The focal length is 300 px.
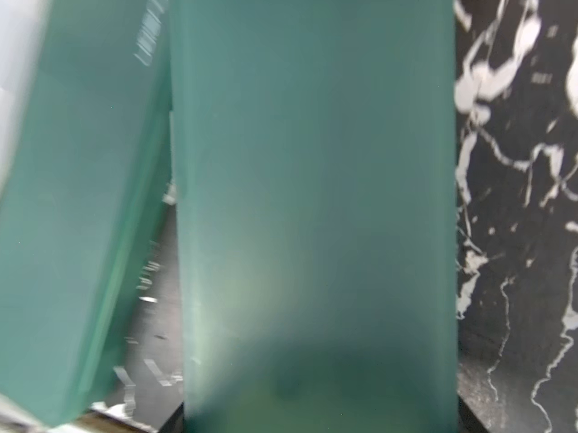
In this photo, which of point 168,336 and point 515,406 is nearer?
point 515,406

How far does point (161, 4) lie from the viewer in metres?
0.142

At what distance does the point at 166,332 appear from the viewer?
0.541 ft

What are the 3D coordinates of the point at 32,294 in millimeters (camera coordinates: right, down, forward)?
(-125, 36, 159)

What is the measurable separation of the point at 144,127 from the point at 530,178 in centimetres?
16.6

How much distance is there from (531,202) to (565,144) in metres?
0.025

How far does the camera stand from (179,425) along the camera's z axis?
79mm

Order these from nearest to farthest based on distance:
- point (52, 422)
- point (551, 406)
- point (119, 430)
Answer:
point (551, 406) → point (52, 422) → point (119, 430)

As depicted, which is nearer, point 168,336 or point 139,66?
point 139,66

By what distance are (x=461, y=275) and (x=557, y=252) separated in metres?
0.037

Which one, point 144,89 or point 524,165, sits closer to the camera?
point 524,165

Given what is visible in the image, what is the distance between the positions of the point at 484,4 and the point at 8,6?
23.0cm

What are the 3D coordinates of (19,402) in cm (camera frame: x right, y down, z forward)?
(-13.2, 8.6, 15.8)

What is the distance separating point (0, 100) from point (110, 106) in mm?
85

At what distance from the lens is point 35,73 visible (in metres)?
0.163

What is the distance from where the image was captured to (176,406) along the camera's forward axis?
0.161m

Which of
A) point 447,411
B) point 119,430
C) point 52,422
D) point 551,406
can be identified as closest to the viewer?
point 447,411

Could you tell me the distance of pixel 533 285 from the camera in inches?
4.52

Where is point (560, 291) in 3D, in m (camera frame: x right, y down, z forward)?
(0.109, 0.028, 0.112)

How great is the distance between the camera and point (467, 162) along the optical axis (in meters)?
0.124

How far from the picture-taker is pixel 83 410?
0.158m

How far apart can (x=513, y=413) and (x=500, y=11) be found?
6.13 inches

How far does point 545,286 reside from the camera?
0.372 ft
